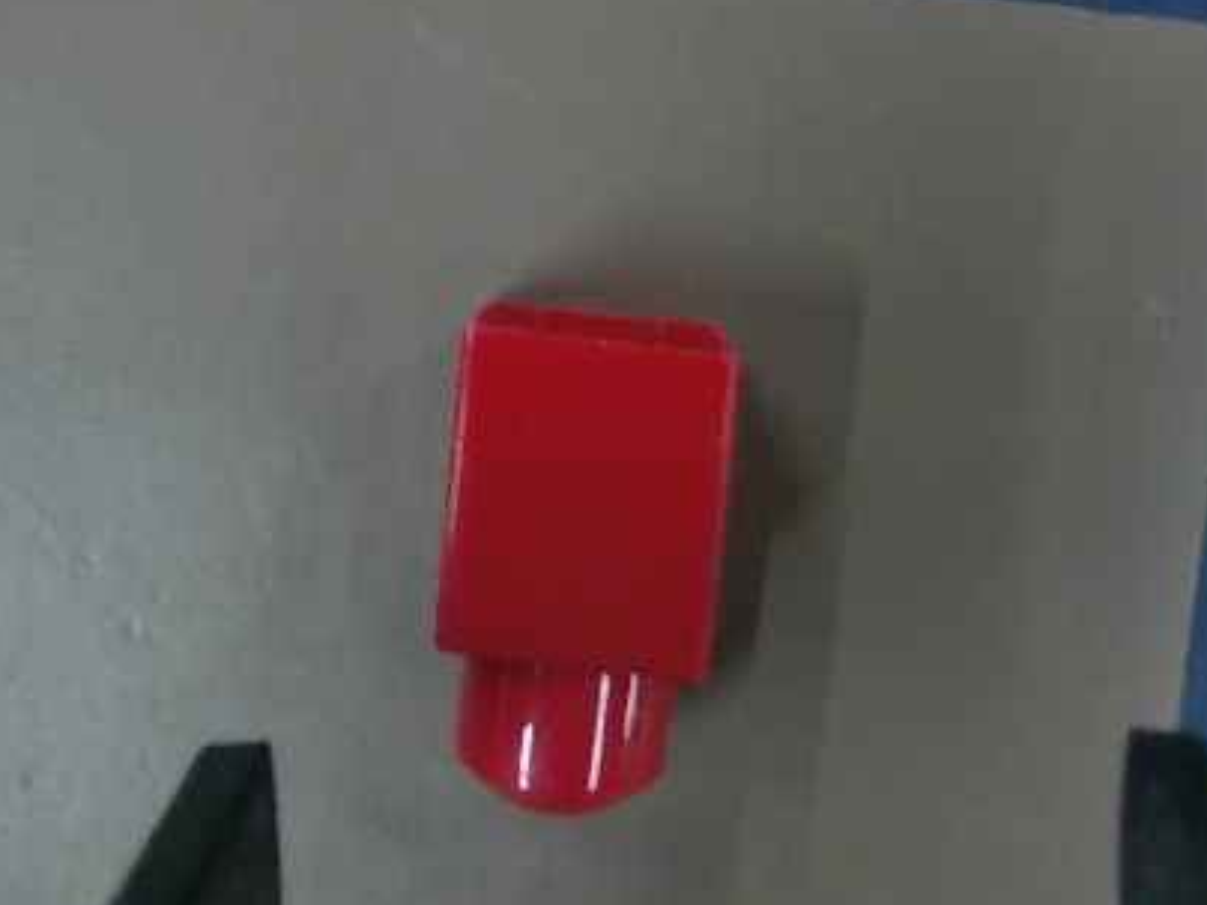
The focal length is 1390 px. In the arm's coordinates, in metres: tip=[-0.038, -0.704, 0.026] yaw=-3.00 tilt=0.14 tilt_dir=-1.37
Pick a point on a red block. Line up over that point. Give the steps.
Red block: at (578, 580)
Going straight down, the gripper lands at: (687, 746)
Offset right in the picture: about -0.012 m
Offset up in the picture: about 0.023 m
Picture right, in the arm's axes = (cos(yaw), sin(yaw)) = (cos(-3.00), sin(-3.00)) = (-0.990, -0.141)
Picture up, in the arm's axes = (-sin(yaw), cos(yaw)) = (0.141, -0.990)
Move = offset right * picture right + offset up * picture up = -0.012 * (-0.990, -0.141) + 0.023 * (0.141, -0.990) = (0.015, -0.021) m
New position = tip + move = (-0.038, -0.704) + (0.015, -0.021) = (-0.023, -0.725) m
Length of the move = sqrt(0.015^2 + (-0.021)^2) = 0.026 m
Lined up before the move (within 0.02 m)? 0.026 >= 0.02, so no
